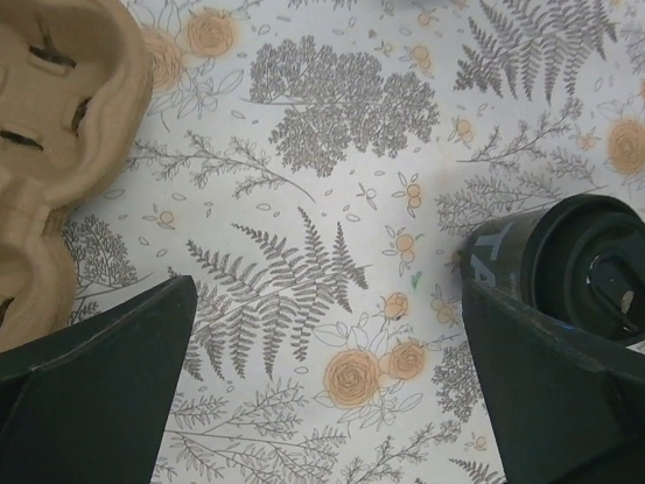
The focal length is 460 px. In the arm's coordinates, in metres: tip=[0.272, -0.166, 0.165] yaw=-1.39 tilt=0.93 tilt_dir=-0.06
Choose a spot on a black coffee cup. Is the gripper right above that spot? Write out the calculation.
Black coffee cup: pixel (582, 260)
Where the gripper would land: (258, 267)
Gap right in the image ≈ 0.146 m
Gap up in the image ≈ 0.008 m
Image right, in the arm's axes = (cos(yaw), sin(yaw)) = (cos(-1.39), sin(-1.39)) = (0.180, -0.984)
Image up, in the arm's axes = (-sin(yaw), cos(yaw)) = (0.984, 0.180)
Move = gap right × image right + gap up × image up = 0.146 × (0.180, -0.984) + 0.008 × (0.984, 0.180) = (0.034, -0.142) m
Target = tip + move = (0.272, -0.166) + (0.034, -0.142) = (0.306, -0.308) m
Length of the move = √(0.034² + (-0.142)²) = 0.146 m
Lined up (within 0.02 m)? 0.146 ≥ 0.02, so no
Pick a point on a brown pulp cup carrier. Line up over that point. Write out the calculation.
Brown pulp cup carrier: pixel (58, 79)
Where the gripper would land: (258, 267)
Gap right in the image ≈ -0.109 m
Gap up in the image ≈ 0.098 m
Image right, in the arm's axes = (cos(yaw), sin(yaw)) = (cos(-1.39), sin(-1.39)) = (0.180, -0.984)
Image up, in the arm's axes = (-sin(yaw), cos(yaw)) = (0.984, 0.180)
Move = gap right × image right + gap up × image up = -0.109 × (0.180, -0.984) + 0.098 × (0.984, 0.180) = (0.077, 0.125) m
Target = tip + move = (0.272, -0.166) + (0.077, 0.125) = (0.349, -0.041) m
Length of the move = √(0.077² + 0.125²) = 0.147 m
Lined up to begin with (within 0.02 m)? 0.147 ≥ 0.02, so no
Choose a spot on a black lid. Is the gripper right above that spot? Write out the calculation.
Black lid: pixel (603, 280)
Where the gripper would land: (258, 267)
Gap right in the image ≈ 0.162 m
Gap up in the image ≈ -0.003 m
Image right, in the arm's axes = (cos(yaw), sin(yaw)) = (cos(-1.39), sin(-1.39)) = (0.180, -0.984)
Image up, in the arm's axes = (-sin(yaw), cos(yaw)) = (0.984, 0.180)
Move = gap right × image right + gap up × image up = 0.162 × (0.180, -0.984) + (-0.003) × (0.984, 0.180) = (0.026, -0.160) m
Target = tip + move = (0.272, -0.166) + (0.026, -0.160) = (0.298, -0.326) m
Length of the move = √(0.026² + (-0.160)²) = 0.162 m
Lined up (within 0.02 m)? 0.162 ≥ 0.02, so no
